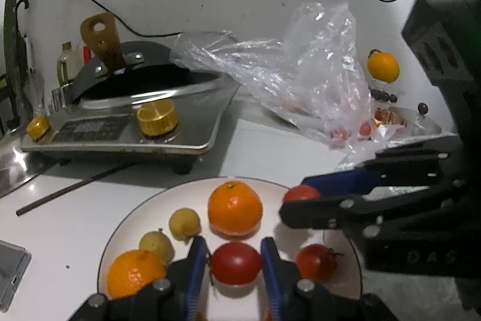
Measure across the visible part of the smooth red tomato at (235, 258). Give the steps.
True span ≈ 2.5 cm
Endpoints: (235, 241), (235, 287)
Span in pixels = 287 − 241 = 46 px
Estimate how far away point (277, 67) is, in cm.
37.3
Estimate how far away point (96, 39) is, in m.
0.131
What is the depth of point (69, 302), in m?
0.122
